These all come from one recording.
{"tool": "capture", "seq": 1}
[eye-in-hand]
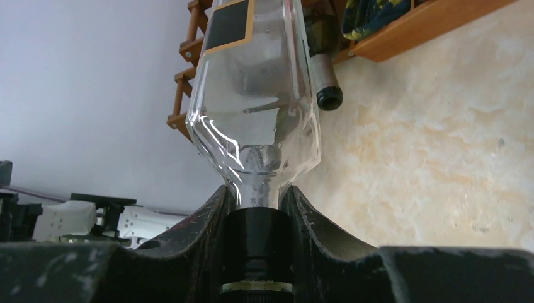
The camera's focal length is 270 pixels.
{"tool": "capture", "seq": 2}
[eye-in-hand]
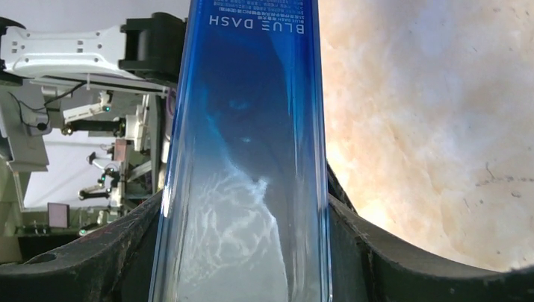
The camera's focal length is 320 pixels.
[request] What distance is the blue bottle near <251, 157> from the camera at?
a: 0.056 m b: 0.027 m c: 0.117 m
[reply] c: 0.117 m
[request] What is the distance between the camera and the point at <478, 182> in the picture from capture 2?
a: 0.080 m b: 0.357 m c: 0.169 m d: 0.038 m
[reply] c: 0.169 m
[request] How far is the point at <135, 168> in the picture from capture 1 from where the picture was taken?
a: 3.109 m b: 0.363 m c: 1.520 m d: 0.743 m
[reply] d: 0.743 m
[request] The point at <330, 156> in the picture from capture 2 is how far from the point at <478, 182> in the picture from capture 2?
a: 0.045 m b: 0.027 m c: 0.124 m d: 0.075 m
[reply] c: 0.124 m
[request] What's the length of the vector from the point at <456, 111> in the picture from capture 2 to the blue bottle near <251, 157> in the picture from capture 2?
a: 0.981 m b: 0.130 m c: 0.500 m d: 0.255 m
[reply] b: 0.130 m
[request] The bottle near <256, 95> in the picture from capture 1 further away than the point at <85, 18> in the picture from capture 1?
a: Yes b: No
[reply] b: No
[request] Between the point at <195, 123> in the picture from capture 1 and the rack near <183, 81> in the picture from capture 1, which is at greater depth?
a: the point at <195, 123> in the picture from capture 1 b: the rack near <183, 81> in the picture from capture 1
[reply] b: the rack near <183, 81> in the picture from capture 1
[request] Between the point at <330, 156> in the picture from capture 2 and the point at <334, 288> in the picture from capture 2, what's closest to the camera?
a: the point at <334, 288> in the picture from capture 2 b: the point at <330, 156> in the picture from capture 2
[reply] a: the point at <334, 288> in the picture from capture 2
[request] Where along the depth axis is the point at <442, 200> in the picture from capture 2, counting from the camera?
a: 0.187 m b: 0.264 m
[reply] a: 0.187 m
